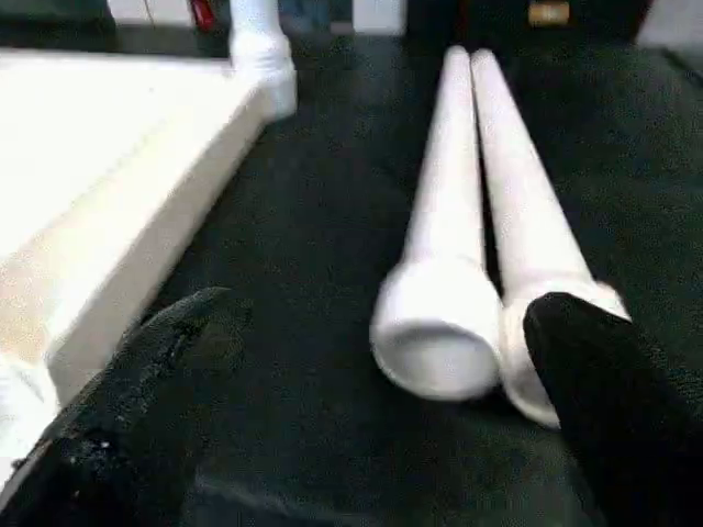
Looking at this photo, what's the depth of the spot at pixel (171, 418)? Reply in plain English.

Its depth is about 0.067 meters.

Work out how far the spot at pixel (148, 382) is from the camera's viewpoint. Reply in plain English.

0.063 meters from the camera.

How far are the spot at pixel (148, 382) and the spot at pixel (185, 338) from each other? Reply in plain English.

Roughly 0.011 meters in a straight line.

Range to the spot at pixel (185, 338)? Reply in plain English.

I'd say 0.074 meters.

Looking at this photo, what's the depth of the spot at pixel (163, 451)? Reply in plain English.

I'd estimate 0.064 meters.

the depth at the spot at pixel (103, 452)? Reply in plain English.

Looks like 0.054 meters.

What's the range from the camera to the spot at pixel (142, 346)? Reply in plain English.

0.070 meters.

